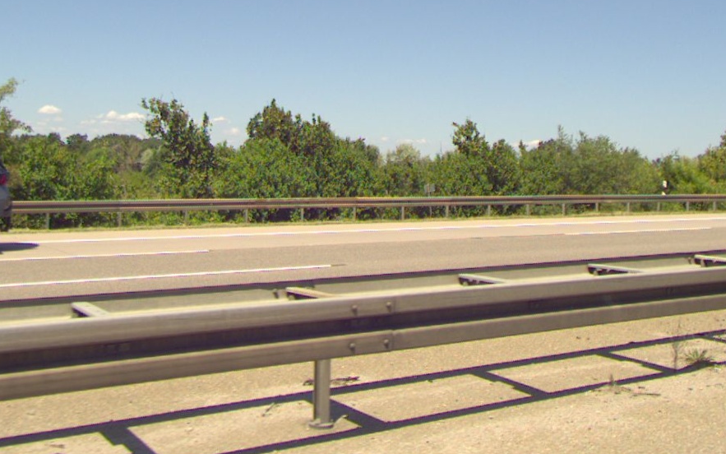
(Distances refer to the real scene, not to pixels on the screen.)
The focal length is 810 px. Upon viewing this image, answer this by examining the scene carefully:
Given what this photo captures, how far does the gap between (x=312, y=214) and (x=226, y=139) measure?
18.0 feet

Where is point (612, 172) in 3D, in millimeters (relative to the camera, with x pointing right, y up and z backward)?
(11386, 2497, -38496)

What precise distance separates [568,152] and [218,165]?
15.8 metres

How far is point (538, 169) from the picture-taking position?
3405 centimetres

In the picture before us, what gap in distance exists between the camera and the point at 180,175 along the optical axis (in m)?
26.9

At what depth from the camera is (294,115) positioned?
92.1 feet

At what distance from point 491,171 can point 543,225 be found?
1181 cm

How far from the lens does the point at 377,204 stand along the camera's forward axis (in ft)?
95.1

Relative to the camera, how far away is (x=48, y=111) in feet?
49.1

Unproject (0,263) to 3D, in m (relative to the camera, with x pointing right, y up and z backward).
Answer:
(-5.30, -0.52, -11.50)

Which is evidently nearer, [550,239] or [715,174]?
[550,239]

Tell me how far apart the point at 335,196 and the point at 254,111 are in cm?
516

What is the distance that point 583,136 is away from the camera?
124 ft

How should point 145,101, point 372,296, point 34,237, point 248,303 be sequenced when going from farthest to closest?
point 145,101 → point 34,237 → point 372,296 → point 248,303

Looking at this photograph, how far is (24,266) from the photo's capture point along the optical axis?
1099 cm

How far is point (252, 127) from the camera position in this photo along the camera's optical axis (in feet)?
94.6

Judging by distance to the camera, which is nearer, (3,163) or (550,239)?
(3,163)

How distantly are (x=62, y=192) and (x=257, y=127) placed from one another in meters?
14.0

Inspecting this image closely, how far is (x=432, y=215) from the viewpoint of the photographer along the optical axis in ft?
86.9

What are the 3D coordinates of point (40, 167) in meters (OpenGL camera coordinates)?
(-6.18, 1.09, -14.98)

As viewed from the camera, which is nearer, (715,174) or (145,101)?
(145,101)

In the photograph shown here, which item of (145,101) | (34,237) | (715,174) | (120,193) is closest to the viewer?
(34,237)

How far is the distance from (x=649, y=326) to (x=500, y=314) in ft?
10.6
